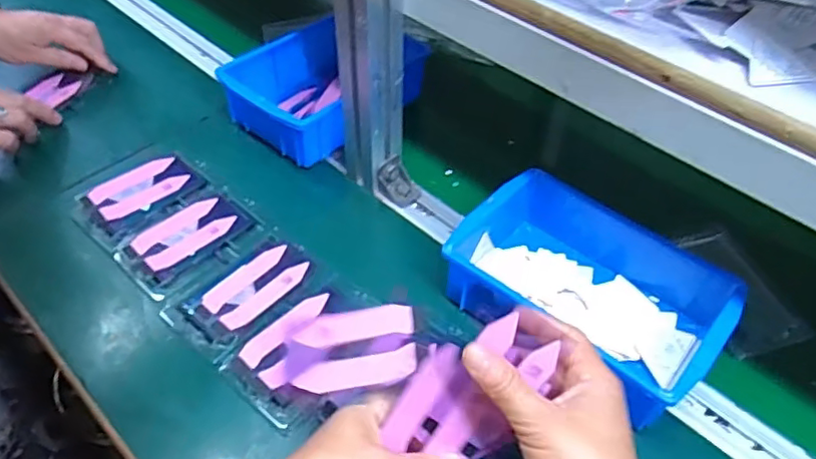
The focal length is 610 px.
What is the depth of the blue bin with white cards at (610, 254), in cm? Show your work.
Edge pixels: (472, 210), (710, 371)
Physical size ≈ 23.5 cm
Apparent size = √((710 - 472)² + (371 - 210)²) = 287 px
Depth = focal length × physical size / apparent size = 610 × 23.5 / 287 = 49.9 cm
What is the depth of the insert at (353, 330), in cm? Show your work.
Edge pixels: (287, 369), (416, 350)
Physical size ≈ 8.6 cm
Apparent size = √((416 - 287)² + (369 - 350)²) = 130 px
Depth = focal length × physical size / apparent size = 610 × 8.6 / 130 = 40.4 cm
